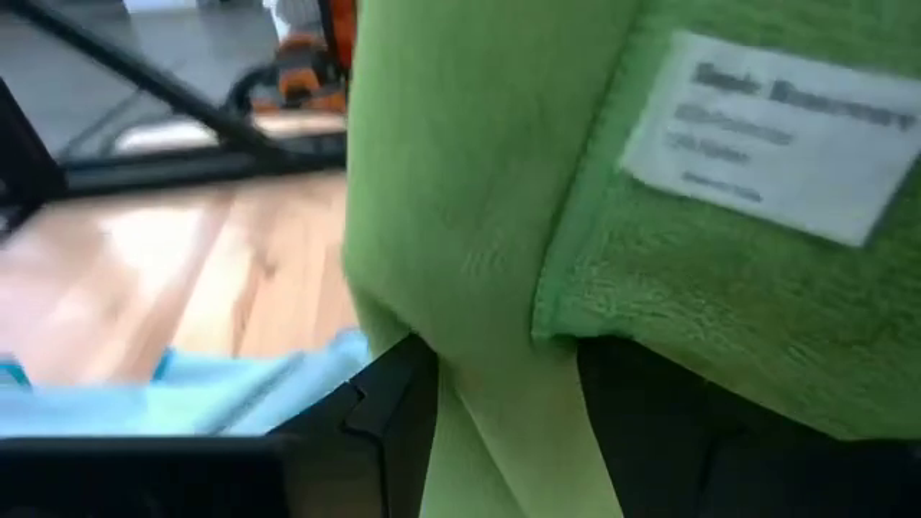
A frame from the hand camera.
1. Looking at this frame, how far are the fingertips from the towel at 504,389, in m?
The towel at 504,389 is 0.015 m away.
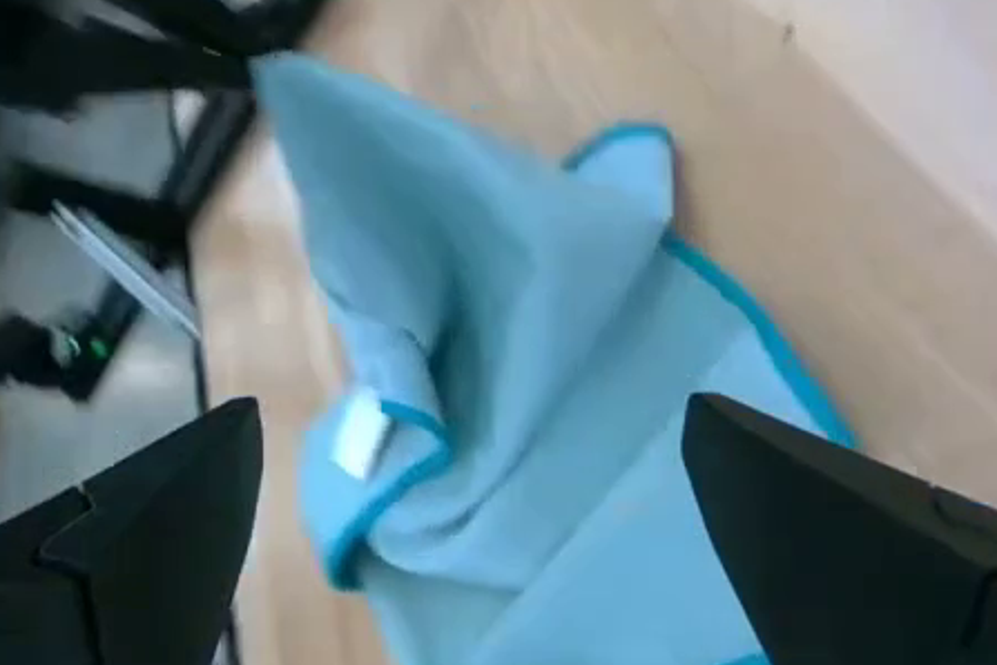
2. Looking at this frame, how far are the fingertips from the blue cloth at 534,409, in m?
The blue cloth at 534,409 is 0.154 m away.
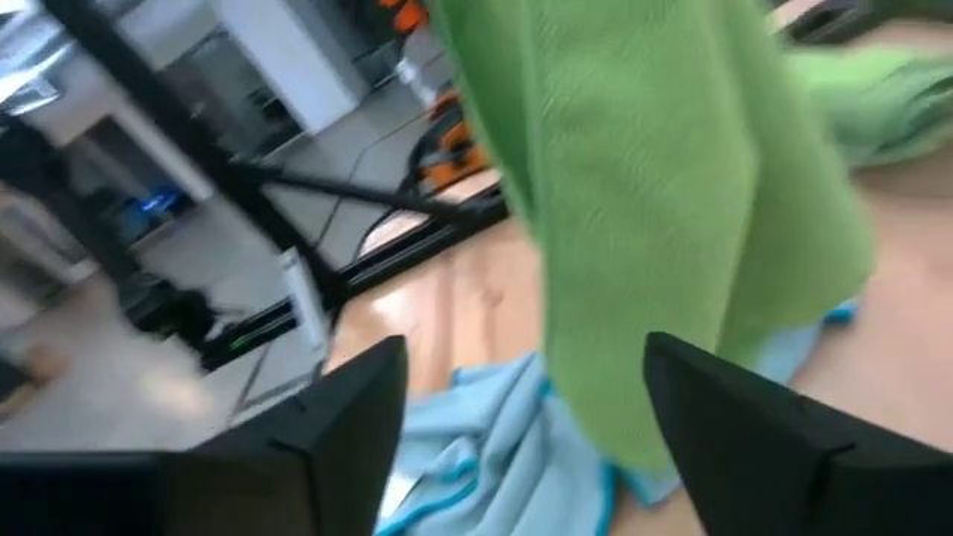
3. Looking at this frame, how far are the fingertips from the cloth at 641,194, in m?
The cloth at 641,194 is 0.077 m away.
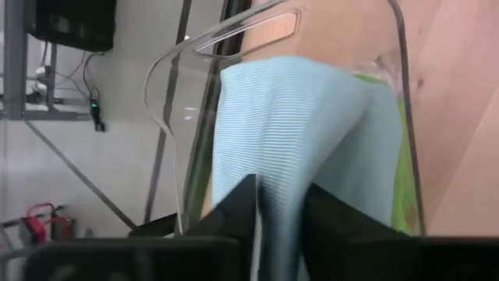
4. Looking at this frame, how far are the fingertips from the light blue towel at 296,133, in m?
The light blue towel at 296,133 is 0.031 m away.
